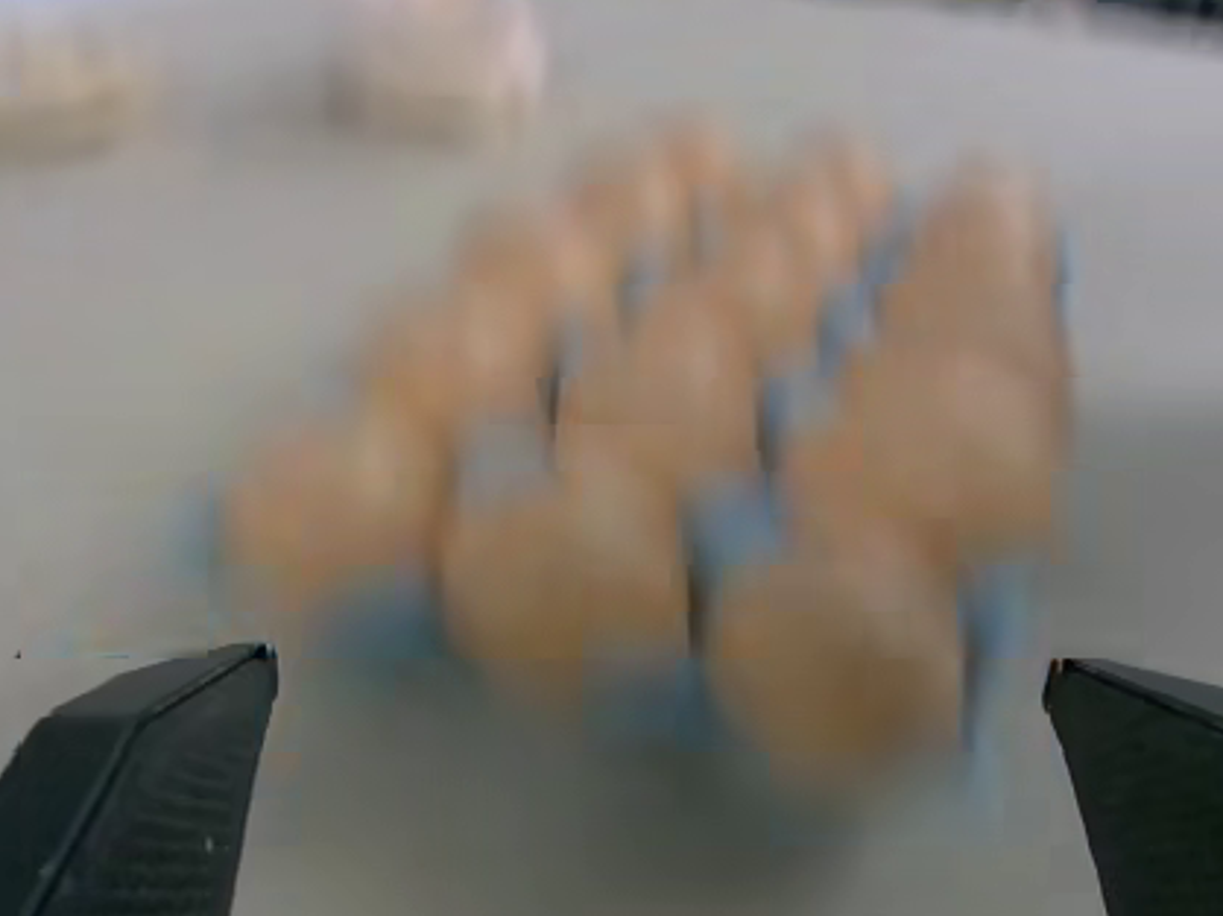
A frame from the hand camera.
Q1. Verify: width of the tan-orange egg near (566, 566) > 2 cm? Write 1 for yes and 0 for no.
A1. 1

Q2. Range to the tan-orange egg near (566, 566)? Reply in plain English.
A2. From the viewpoint of this photo, the tan-orange egg near (566, 566) is 18 cm away.

